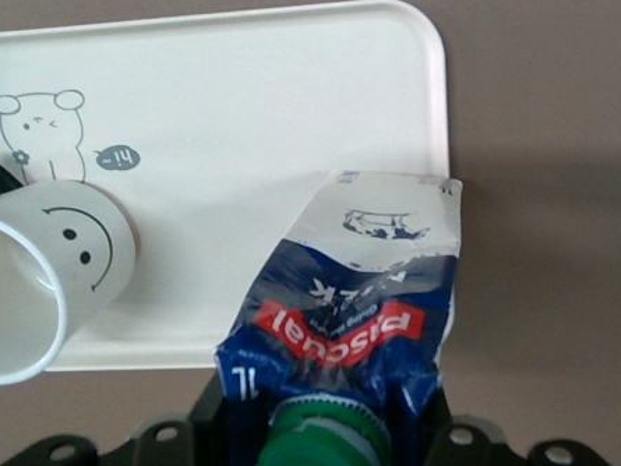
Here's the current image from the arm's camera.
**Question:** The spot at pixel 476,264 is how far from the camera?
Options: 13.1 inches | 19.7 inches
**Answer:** 13.1 inches

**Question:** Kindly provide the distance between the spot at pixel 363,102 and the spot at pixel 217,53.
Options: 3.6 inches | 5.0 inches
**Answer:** 3.6 inches

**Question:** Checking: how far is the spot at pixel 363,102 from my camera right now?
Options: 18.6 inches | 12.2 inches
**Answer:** 12.2 inches

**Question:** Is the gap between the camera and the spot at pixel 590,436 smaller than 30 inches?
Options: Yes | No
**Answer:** Yes

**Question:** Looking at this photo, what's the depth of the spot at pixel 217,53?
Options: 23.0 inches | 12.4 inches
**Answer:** 12.4 inches

